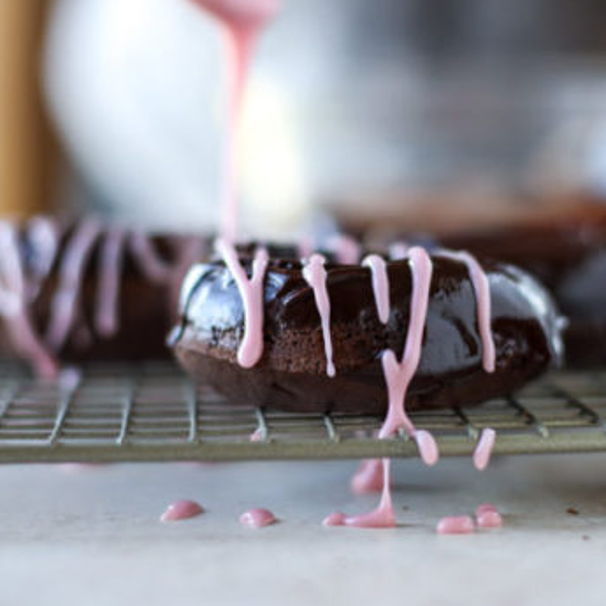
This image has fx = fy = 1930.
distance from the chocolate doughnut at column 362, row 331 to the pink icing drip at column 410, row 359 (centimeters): 1
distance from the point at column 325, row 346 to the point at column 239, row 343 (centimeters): 2
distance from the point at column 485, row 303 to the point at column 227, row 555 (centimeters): 8
